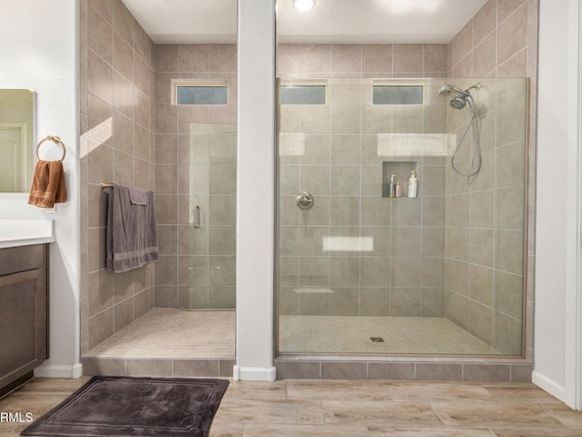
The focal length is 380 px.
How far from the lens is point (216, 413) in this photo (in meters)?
1.78

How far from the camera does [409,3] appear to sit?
2.83 meters

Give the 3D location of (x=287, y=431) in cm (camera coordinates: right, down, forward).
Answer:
(-1, 92, 165)

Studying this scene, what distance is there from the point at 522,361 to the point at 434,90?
5.39ft

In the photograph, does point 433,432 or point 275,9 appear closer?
point 433,432

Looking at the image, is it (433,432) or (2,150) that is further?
(2,150)

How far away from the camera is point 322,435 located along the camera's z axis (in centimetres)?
162

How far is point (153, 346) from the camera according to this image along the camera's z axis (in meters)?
2.41

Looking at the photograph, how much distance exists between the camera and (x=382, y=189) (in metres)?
2.24

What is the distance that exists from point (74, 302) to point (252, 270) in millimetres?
1048

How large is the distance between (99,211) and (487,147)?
2483 millimetres

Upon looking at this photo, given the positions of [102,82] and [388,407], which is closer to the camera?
[388,407]

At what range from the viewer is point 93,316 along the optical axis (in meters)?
2.39

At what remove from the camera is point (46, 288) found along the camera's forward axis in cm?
214

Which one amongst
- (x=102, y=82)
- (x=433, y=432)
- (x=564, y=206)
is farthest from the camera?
(x=102, y=82)

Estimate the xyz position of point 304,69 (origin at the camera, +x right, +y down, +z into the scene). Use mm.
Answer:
(116, -1311, 3335)

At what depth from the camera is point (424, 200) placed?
225cm

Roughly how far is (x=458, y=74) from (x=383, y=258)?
1.87 metres

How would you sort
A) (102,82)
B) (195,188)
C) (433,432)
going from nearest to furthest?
(433,432) < (102,82) < (195,188)

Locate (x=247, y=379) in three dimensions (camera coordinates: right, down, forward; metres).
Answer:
(-0.25, 0.91, 2.16)

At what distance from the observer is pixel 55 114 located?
2.16 metres

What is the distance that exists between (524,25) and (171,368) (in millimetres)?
2898

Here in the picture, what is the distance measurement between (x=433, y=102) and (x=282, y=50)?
161cm
